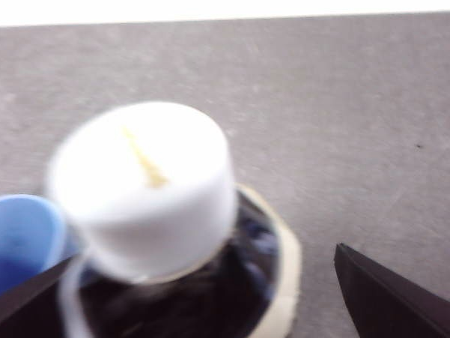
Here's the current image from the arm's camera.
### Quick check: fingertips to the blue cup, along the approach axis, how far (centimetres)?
7.8 cm

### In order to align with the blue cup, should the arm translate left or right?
left

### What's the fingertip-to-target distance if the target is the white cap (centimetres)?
6.3 cm

